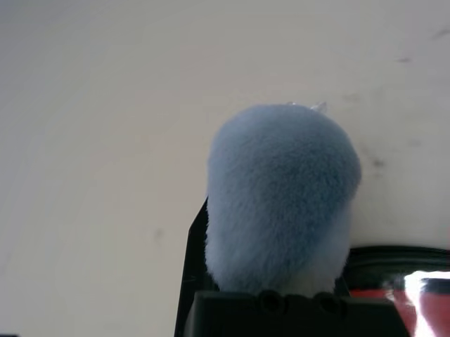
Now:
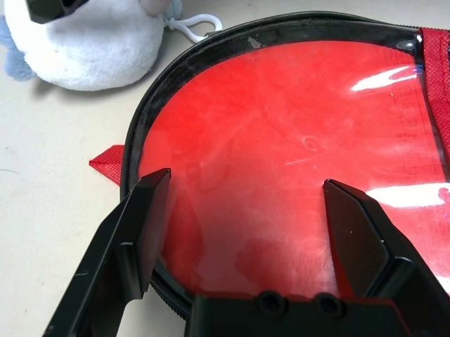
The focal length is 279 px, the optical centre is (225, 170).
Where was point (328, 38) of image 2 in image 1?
out of view
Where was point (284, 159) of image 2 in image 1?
out of view
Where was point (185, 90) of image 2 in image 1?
out of view
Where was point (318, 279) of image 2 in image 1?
out of view
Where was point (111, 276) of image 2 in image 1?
on the gripper
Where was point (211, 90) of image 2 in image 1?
out of view
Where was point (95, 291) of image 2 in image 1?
on the gripper
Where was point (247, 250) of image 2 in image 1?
out of view
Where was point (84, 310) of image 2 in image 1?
on the gripper
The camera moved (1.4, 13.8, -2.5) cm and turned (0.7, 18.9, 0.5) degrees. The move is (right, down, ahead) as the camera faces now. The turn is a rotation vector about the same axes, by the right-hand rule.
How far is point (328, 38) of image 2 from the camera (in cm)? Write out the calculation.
In image 1: out of view, so can't triangulate
Depth ~ 16.8 cm
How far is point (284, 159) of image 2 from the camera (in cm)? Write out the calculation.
In image 1: out of view, so can't triangulate
Depth ~ 14.6 cm
